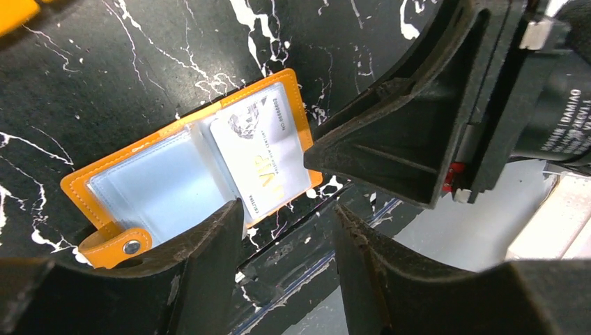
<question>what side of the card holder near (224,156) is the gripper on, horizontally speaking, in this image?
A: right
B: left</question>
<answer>A</answer>
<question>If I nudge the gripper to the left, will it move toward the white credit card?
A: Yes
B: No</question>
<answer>A</answer>
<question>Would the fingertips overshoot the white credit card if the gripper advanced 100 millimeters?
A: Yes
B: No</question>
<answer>A</answer>
